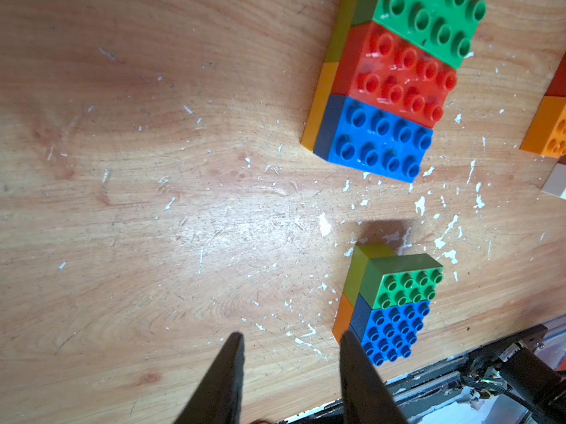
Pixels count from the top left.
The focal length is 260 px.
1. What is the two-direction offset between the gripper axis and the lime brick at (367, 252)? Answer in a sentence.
Aligning the claw with the lime brick at (367, 252) in the end effector's frame takes 6.3 centimetres to the right and 4.4 centimetres down.
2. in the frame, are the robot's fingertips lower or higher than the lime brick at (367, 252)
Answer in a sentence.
The robot's fingertips are lower in the frame.
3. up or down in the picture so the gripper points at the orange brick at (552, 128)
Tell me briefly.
In the picture, up.
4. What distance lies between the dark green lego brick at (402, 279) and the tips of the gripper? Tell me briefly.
Approximately 13.3 centimetres.
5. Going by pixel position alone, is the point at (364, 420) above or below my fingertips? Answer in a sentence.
In the image, the point at (364, 420) is below the fingertips.
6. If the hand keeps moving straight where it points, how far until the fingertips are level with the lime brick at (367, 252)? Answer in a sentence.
It's 10.9 centimetres.
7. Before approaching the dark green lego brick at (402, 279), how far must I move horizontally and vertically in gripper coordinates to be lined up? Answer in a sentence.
It's 8.6 centimetres to the right and 5.1 centimetres down.
